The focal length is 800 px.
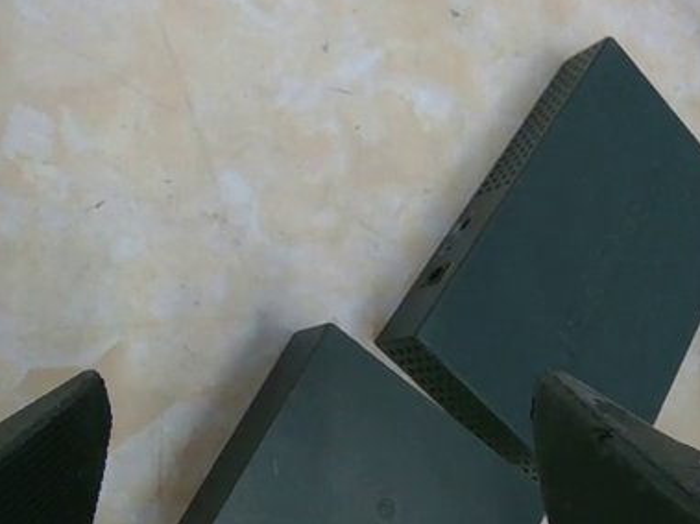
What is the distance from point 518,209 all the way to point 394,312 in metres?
0.056

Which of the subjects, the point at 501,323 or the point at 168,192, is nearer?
the point at 168,192

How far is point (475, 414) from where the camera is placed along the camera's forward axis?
26.6 centimetres

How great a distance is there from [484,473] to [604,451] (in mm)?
146

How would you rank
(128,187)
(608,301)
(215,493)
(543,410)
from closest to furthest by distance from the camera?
(543,410), (215,493), (128,187), (608,301)

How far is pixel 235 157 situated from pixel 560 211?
0.118 meters

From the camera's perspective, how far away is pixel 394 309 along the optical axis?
10.96 inches

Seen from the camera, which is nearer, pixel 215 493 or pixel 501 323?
pixel 215 493

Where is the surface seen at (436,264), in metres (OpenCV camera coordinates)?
(0.030, 0.001, 0.277)

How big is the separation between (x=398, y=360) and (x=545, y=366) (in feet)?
0.167

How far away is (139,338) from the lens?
0.233 metres

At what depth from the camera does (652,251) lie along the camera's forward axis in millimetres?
310

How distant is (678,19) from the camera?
389 mm

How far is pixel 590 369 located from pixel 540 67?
130 millimetres

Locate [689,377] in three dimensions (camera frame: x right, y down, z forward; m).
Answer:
(0.145, 0.050, 0.345)

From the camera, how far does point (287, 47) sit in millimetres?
278

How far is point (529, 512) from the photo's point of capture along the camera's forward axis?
258 millimetres

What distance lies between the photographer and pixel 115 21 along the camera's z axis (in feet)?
0.816

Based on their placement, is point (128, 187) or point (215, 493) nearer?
point (215, 493)

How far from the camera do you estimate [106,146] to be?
0.784 ft

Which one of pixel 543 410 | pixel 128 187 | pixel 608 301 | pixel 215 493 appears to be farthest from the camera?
pixel 608 301

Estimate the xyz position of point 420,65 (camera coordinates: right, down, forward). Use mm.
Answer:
(26, -74, 305)
